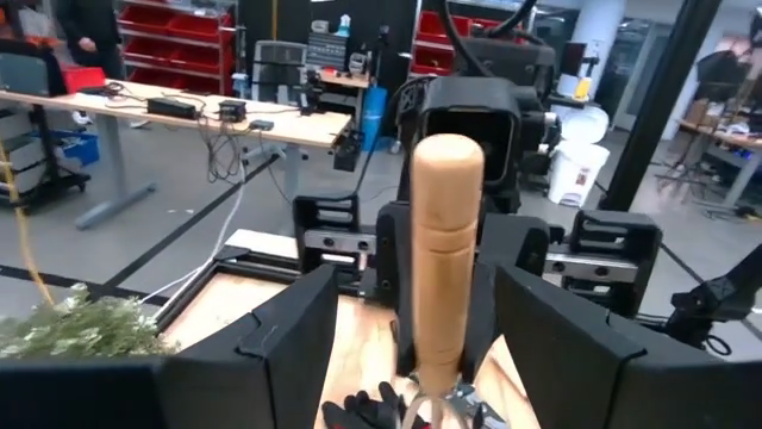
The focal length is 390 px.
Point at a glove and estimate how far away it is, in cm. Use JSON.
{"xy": [361, 411], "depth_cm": 51.6}
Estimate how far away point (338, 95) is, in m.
4.419
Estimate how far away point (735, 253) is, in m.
3.446
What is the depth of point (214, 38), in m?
4.512
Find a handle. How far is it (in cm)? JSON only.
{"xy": [448, 155], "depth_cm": 9.0}
